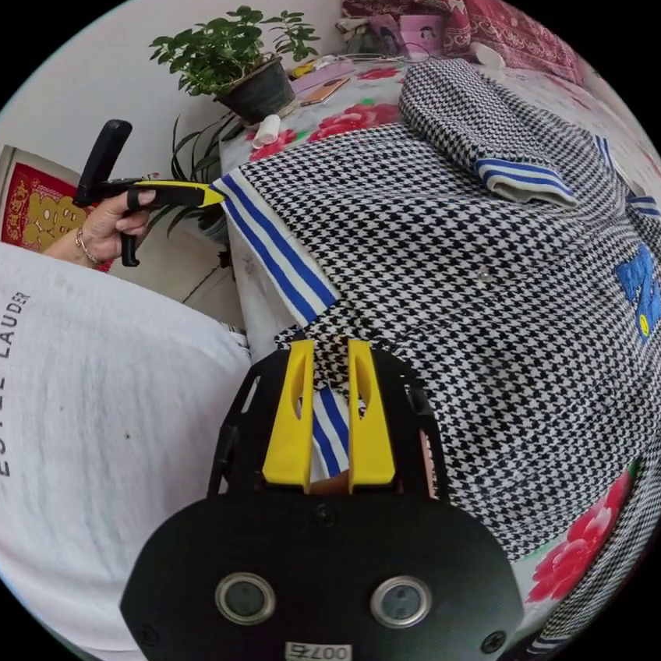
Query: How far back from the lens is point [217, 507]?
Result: 40 millimeters
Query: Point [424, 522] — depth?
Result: 38 millimeters
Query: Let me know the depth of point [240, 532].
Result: 35 millimeters
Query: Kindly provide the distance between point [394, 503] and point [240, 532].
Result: 39 millimeters
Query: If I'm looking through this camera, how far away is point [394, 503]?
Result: 43 millimeters
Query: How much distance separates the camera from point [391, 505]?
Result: 43 millimeters
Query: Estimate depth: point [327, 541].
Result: 35 millimeters
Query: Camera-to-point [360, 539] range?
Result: 36 millimeters
